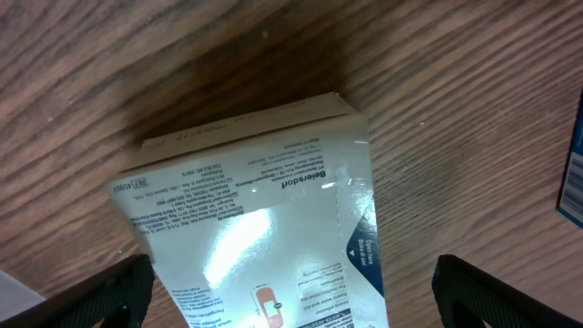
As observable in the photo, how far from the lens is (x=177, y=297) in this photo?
0.106 metres

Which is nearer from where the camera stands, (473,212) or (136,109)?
(136,109)

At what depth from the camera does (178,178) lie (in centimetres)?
8.7

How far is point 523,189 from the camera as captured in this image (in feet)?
0.478

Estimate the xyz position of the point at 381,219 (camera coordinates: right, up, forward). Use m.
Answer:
(0.046, -0.028, 0.147)

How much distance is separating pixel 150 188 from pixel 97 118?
0.162 ft

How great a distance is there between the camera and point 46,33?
0.100 meters

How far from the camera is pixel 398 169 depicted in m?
0.135

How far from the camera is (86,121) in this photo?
0.114 meters

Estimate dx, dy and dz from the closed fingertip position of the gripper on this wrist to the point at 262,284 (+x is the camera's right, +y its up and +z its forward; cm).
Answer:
(-0.9, -1.0, 1.5)

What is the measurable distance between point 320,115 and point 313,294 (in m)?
0.071

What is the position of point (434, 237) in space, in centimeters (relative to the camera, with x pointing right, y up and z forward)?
(7.7, -3.9, 15.5)

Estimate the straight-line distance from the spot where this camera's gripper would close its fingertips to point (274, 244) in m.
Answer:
0.011

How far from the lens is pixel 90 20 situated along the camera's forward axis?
0.325 ft

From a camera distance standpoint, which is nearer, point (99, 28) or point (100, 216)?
point (99, 28)

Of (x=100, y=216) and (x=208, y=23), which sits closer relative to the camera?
(x=208, y=23)

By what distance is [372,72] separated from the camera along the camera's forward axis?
0.114 m

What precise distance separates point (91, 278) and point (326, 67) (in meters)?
0.099

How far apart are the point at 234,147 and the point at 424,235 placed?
118mm

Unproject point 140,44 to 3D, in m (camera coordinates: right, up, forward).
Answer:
(-0.052, 0.042, 0.103)

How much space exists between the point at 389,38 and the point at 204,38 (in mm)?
67

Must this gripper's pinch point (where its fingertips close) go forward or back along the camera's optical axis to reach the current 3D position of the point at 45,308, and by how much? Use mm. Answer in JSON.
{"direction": "back", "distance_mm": 34}

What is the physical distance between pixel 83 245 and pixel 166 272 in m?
0.070

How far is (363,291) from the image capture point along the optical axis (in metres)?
0.118

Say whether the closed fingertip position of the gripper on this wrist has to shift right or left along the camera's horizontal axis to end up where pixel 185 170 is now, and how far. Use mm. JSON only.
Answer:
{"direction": "left", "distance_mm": 30}

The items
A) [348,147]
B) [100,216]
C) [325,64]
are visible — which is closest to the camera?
[348,147]

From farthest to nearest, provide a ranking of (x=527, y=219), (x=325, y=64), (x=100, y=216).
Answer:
(x=527, y=219), (x=100, y=216), (x=325, y=64)
